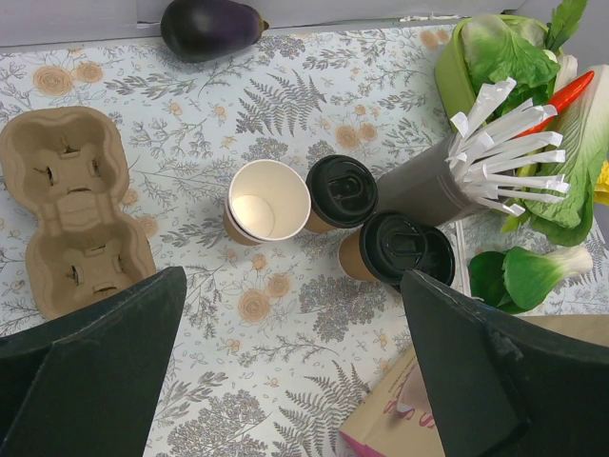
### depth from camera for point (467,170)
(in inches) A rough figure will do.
15 in

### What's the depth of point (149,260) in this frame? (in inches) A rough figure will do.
15 in

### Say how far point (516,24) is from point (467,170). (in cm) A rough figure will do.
42 cm

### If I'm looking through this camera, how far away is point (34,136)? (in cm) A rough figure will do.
37 cm

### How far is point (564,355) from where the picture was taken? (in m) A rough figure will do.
0.07 m

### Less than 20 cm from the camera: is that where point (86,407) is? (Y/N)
Y

